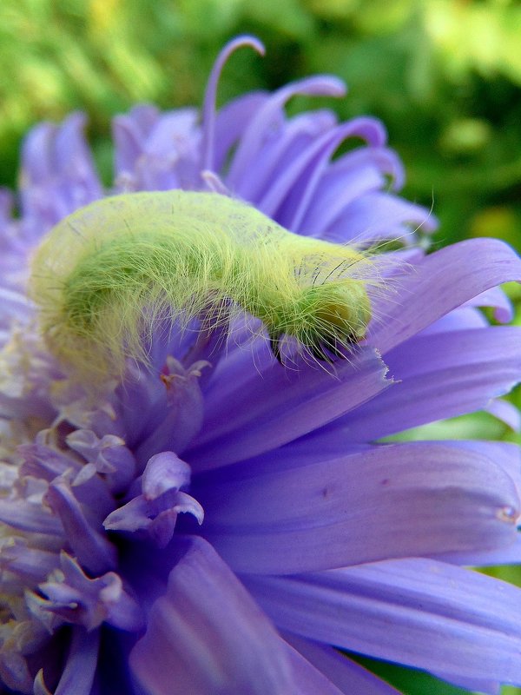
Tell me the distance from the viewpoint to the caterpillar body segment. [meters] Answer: 0.076 meters
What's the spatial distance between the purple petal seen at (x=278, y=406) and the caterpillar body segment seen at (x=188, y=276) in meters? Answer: 0.012 meters
